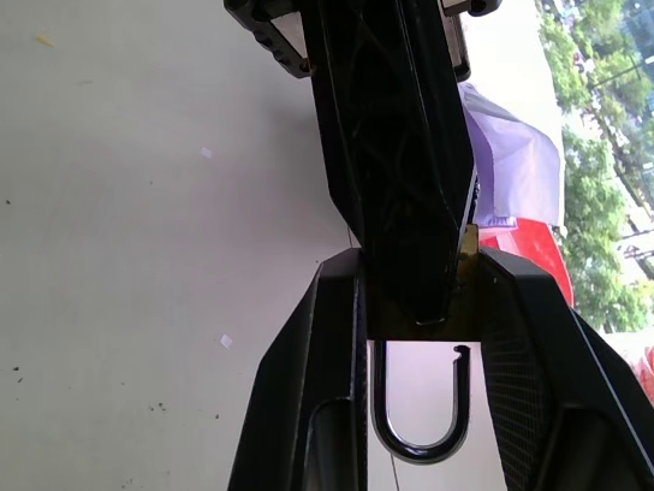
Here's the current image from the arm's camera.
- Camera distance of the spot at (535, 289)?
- 7.3 centimeters.
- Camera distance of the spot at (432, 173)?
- 8.1 centimeters.
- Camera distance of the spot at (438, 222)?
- 8.3 centimeters.
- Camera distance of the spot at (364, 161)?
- 8.7 centimeters.
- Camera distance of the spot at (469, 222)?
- 9.1 centimeters.
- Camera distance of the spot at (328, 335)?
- 6.9 centimeters.
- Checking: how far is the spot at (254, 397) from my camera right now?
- 6.4 centimeters.
